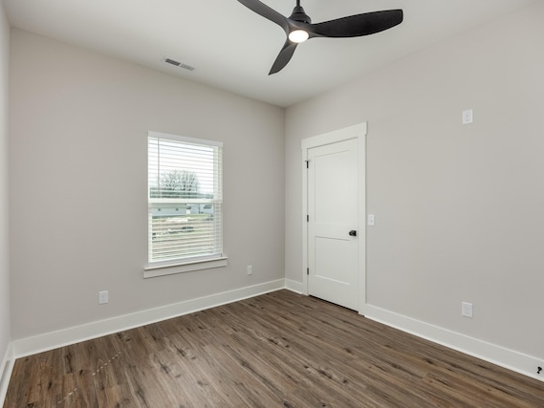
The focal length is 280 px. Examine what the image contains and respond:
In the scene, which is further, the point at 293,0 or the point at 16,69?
the point at 16,69

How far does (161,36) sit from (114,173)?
140 centimetres

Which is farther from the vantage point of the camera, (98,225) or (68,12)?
(98,225)

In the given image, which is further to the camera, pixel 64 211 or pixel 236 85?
pixel 236 85

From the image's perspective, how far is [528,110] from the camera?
2.13 metres

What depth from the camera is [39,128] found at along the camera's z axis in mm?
2582

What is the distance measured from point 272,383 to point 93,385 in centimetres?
128

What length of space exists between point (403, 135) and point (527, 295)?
1730 mm

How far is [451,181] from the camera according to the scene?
101 inches

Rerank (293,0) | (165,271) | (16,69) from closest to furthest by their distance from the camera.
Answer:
(293,0)
(16,69)
(165,271)

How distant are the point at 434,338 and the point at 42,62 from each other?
173 inches

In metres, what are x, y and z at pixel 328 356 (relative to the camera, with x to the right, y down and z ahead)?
(0.48, 1.30, 2.41)

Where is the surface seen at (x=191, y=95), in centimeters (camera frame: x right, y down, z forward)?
(-97, -133, 348)

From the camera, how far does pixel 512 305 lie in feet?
7.26

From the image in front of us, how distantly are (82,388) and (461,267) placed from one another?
10.3ft

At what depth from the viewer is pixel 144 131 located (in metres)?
3.13

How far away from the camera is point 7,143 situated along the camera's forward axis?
2.38 metres

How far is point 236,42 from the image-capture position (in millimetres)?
2663

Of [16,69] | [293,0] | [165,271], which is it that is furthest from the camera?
[165,271]

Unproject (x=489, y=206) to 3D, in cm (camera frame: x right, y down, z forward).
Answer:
(182, 2, 233)

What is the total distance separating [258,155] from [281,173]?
50 centimetres

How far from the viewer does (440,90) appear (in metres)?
2.64

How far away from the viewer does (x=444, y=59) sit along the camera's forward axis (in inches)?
103
